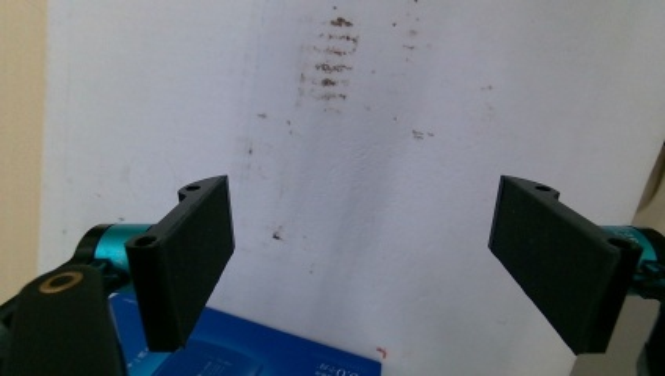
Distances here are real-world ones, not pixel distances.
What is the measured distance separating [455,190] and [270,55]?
0.18 metres

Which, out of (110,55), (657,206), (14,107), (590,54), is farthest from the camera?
(14,107)

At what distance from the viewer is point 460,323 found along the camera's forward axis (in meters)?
0.28

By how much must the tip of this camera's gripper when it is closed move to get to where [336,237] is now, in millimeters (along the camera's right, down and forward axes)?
(-7, 33, 170)

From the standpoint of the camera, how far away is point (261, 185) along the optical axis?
28.9 centimetres

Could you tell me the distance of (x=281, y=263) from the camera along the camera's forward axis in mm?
297

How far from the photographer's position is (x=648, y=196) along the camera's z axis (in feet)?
0.84

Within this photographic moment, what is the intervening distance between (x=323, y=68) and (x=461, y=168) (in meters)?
0.13

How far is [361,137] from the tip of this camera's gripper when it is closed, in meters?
0.16

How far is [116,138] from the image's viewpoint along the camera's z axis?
308 millimetres

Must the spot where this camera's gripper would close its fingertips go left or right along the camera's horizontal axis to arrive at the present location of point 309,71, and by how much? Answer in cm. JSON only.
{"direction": "left", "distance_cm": 2.8}

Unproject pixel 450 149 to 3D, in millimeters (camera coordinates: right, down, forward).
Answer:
(89, -29, 257)

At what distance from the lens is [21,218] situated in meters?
0.35

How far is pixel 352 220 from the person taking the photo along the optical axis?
0.916 ft

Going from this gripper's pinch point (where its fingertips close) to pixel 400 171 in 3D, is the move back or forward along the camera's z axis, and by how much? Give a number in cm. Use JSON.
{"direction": "forward", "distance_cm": 15.3}

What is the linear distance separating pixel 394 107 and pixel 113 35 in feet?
0.82

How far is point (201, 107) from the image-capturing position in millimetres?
288

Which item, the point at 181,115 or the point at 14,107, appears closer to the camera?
the point at 181,115

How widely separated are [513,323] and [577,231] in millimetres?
237

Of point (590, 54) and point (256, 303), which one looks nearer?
point (590, 54)

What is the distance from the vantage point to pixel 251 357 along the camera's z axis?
0.27 m

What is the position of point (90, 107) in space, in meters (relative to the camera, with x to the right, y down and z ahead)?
(-0.221, -0.074, 0.308)

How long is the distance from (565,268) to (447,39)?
213 millimetres

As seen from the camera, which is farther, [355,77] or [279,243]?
[279,243]

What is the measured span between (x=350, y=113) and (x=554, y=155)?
0.499ft

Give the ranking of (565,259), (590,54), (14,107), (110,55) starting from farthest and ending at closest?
(14,107) > (110,55) > (590,54) > (565,259)

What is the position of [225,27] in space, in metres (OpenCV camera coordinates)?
(-0.087, -0.130, 0.274)
